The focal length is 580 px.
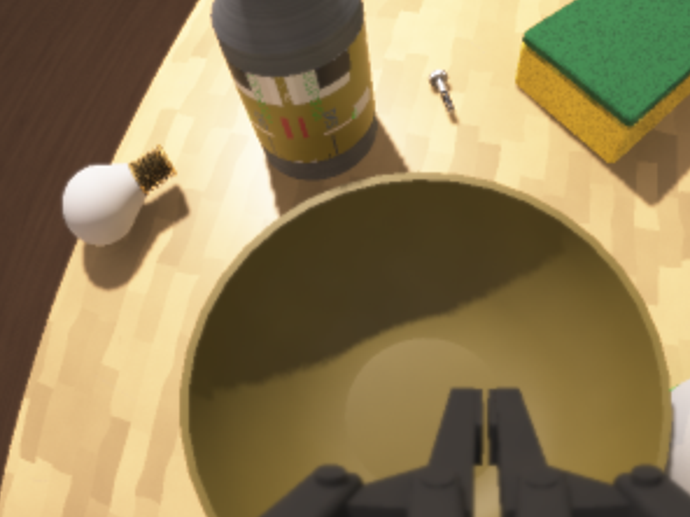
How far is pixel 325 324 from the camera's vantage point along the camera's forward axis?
21.6 cm

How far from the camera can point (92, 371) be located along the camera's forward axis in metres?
0.234

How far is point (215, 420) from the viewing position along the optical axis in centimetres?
18.1

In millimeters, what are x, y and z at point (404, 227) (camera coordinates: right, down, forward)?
(21, -11, 206)

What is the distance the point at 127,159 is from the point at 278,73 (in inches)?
4.80

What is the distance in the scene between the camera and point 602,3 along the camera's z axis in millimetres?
231

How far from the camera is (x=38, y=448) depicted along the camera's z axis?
0.733 feet

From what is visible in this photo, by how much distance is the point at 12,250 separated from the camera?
4.542 ft

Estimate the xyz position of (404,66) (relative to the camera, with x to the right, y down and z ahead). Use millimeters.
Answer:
(28, -95, 274)

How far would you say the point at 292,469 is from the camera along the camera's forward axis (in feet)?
0.639

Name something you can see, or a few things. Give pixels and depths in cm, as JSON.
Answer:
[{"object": "bulb", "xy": [113, 196], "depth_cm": 23.2}, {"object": "bowl", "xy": [388, 348], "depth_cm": 21.8}, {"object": "sponge", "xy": [623, 57], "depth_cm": 21.8}]

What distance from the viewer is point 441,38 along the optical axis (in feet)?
0.914
